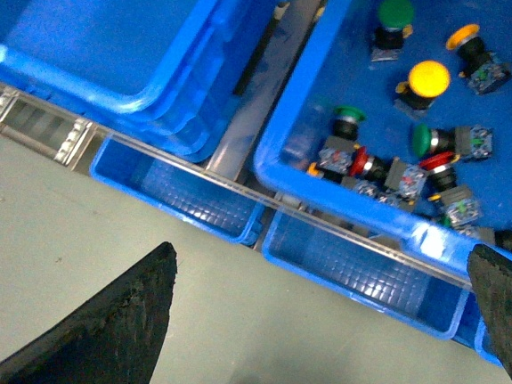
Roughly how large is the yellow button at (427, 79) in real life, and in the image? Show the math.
True span ≈ 4.0 cm
Edge pixels: (409, 79), (450, 79)
Span in the image = 450 - 409 = 41 px
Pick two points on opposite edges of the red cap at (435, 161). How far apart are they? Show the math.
True span ≈ 3.5 cm
Edge pixels: (422, 167), (454, 153)
Span in the image = √((454 - 422)² + (167 - 153)²) = 35 px
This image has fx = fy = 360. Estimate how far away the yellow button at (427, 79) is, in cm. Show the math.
Depth = focal length · true span / span in the image = 360 · 4.0 / 41 = 35.1 cm
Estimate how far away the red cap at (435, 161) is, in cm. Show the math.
Depth = focal length · true span / span in the image = 360 · 3.5 / 35 = 36.0 cm
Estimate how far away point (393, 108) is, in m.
0.41
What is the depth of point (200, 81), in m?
0.31
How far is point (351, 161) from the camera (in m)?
0.37
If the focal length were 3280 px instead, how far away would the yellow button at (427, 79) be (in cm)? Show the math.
Depth = focal length · true span / span in the image = 3280 · 4.0 / 41 = 320.0 cm
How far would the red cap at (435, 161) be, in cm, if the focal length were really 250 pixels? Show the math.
Depth = focal length · true span / span in the image = 250 · 3.5 / 35 = 25.0 cm
